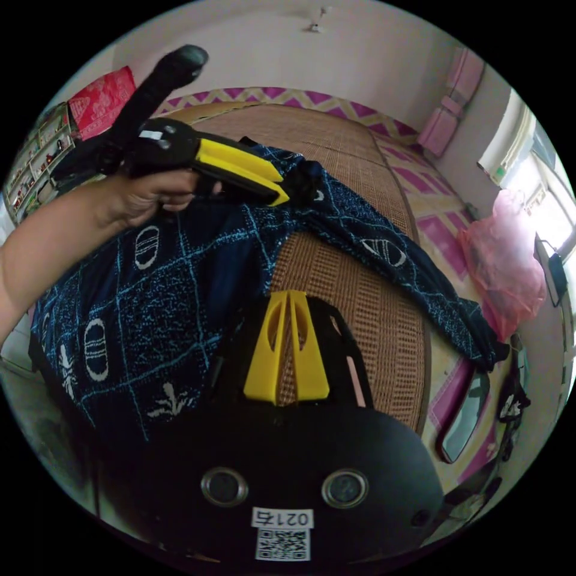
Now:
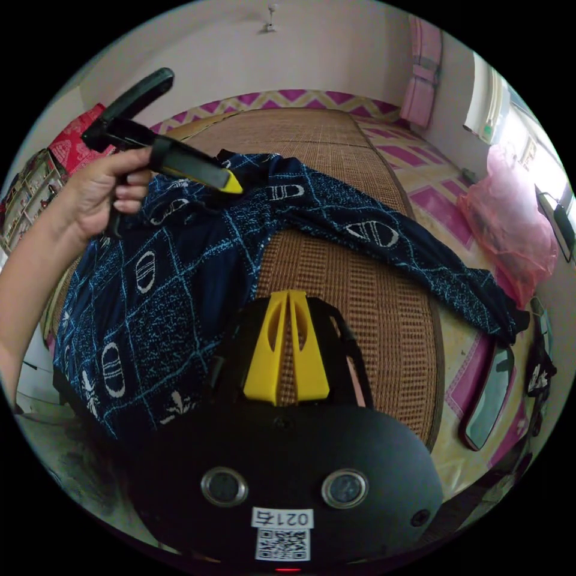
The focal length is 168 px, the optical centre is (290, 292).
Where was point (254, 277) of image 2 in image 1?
[269, 273]
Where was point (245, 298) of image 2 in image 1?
[257, 293]
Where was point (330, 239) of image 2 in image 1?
[345, 250]
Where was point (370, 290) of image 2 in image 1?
[375, 304]
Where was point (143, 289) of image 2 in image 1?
[141, 265]
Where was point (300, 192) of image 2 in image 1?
[320, 198]
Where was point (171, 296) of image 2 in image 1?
[174, 278]
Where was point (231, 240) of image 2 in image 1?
[247, 232]
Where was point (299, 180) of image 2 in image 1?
[320, 185]
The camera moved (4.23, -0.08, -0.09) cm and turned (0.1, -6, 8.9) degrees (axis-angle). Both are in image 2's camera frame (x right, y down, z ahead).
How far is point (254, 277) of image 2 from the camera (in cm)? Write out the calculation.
Same point in image 1: (269, 273)
Lens distortion: small
Without the rotation = (269, 273) rotated by (-0.1, 6, -8.9) degrees = (284, 276)
Shift in x = 284 − 254 = 30 px
Pixels from centre = 284 − 290 = -6 px
Depth = (focal length × move right − pixels from centre × move ahead) ÷ shift = (168 × 4.23 − (-6) × (-0.09)) ÷ 30 = (710.64 − 0.54) ÷ 30 = 710.1 ÷ 30 = 23.7 cm
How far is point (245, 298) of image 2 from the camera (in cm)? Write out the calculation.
Same point in image 1: (257, 293)
Lens distortion: small
Without the rotation = (257, 293) rotated by (-0.1, 6, -8.9) degrees = (275, 297)
Shift in x = 275 − 245 = 30 px
Pixels from centre = 275 − 290 = -15 px
Depth = (focal length × move right − pixels from centre × move ahead) ÷ shift = (168 × 4.23 − (-15) × (-0.09)) ÷ 30 = (710.64 − 1.35) ÷ 30 = 709.29 ÷ 30 = 23.6 cm
